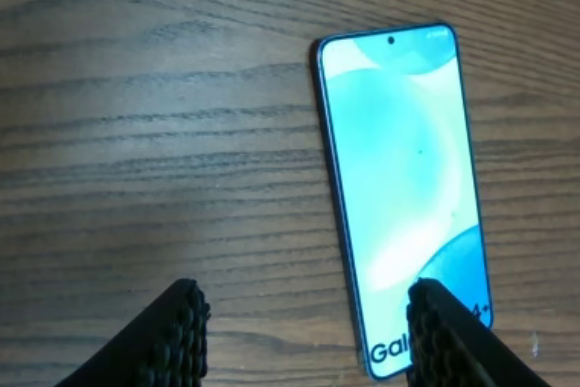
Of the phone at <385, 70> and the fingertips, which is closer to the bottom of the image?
The fingertips are nearer the bottom of the image than the phone at <385, 70>.

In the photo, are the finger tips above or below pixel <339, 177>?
In the photo, the finger tips are below pixel <339, 177>.

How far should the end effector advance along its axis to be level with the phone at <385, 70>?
To be level with the phone at <385, 70>, the gripper must still advance 143 millimeters.

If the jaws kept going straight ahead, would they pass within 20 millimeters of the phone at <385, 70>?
no

